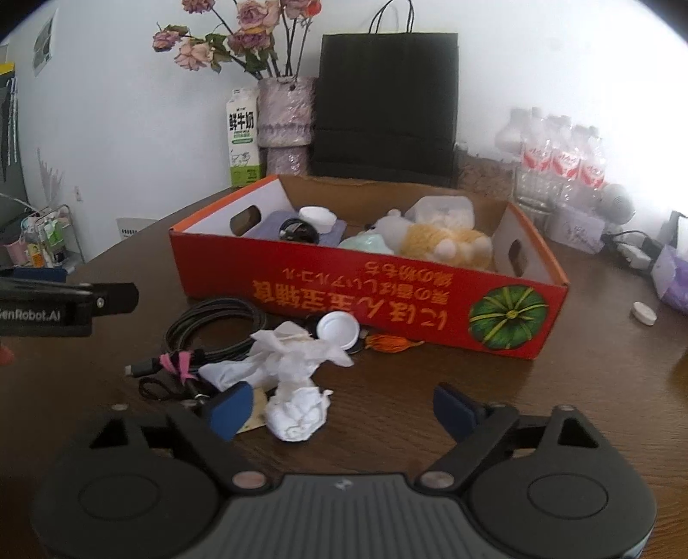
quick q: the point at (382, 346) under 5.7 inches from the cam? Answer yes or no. no
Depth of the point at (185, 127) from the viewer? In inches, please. 28.8 inches
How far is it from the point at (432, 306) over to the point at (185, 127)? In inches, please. 35.4 inches
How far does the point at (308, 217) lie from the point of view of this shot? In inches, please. 13.0 inches
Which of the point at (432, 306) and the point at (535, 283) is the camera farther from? the point at (432, 306)
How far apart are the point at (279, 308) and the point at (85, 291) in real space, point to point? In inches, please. 6.3 inches
